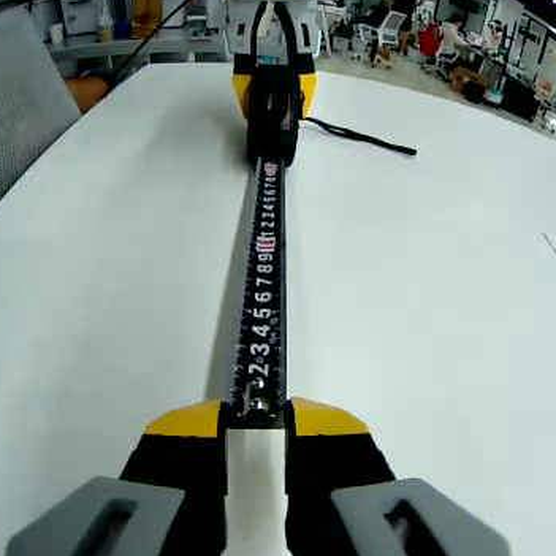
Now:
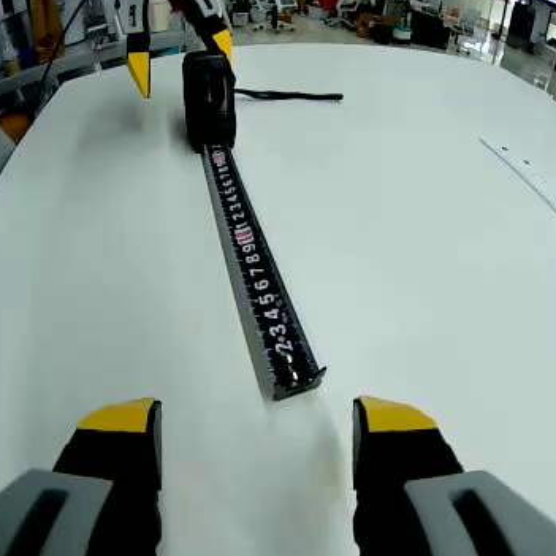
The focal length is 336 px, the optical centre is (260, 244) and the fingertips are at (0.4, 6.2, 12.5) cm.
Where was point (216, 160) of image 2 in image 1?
[266, 170]
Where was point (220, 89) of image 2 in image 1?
[284, 101]
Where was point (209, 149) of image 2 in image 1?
[263, 160]
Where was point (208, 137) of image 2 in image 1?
[265, 149]
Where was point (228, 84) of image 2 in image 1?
[294, 101]
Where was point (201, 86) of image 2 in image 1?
[265, 91]
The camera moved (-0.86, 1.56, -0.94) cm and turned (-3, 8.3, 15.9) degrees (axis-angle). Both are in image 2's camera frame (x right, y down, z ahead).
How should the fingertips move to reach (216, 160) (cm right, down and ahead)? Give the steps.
Same point in image 1: (266, 170)
Lens distortion: too large to triangulate
Depth ≈ 27.3 cm
Right of the camera ≈ -3.7 cm
Down from the camera ≈ -7.0 cm
Offset = (right, down, depth) - fingertips = (-3.7, -7.0, 27.3) - (0.4, 6.2, 12.5) = (-4.1, -13.2, 14.8) cm
Between the fingers? no
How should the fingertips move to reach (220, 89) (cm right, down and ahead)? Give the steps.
Same point in image 1: (284, 101)
Lens distortion: too large to triangulate
Depth ≈ 26.5 cm
Right of the camera ≈ -3.4 cm
Down from the camera ≈ -13.3 cm
Offset = (right, down, depth) - fingertips = (-3.4, -13.3, 26.5) - (0.4, 6.2, 12.5) = (-3.8, -19.5, 14.0) cm
Between the fingers? no
